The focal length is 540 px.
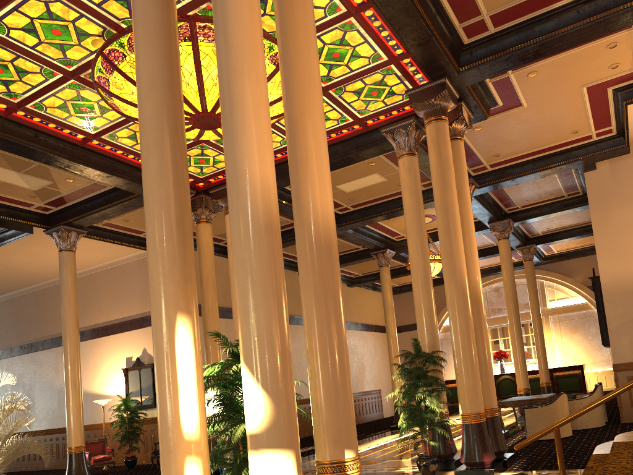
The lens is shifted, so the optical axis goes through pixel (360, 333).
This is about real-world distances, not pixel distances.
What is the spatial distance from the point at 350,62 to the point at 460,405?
528 cm

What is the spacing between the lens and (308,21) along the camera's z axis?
4624 millimetres

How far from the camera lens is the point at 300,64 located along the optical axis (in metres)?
4.54

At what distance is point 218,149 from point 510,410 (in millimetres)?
14650

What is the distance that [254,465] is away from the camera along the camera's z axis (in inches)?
138

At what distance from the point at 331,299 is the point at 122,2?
4745 millimetres

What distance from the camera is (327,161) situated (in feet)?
14.9

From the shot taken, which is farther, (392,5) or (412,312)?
(412,312)

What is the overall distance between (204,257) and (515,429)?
850 centimetres

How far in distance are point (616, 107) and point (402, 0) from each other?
19.1ft

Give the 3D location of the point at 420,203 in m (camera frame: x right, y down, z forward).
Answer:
(1.03, -2.22, 9.21)

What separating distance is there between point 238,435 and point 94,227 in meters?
11.1

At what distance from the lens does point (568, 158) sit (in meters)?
12.0

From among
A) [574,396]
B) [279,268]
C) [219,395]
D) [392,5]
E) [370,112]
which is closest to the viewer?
[279,268]

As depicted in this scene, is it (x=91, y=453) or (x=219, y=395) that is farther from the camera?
(x=91, y=453)

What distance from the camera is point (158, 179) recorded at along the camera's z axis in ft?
13.4

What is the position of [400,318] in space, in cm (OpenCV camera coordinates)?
(207, -76, 2696)

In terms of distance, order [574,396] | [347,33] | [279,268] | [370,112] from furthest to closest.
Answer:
[574,396] → [370,112] → [347,33] → [279,268]

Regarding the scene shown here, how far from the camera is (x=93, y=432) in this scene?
55.4 feet

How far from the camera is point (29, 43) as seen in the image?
6694mm

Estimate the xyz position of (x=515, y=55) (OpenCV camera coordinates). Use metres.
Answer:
(2.18, -3.96, 7.66)

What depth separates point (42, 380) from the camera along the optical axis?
18.2 meters

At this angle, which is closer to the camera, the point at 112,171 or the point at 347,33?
the point at 347,33
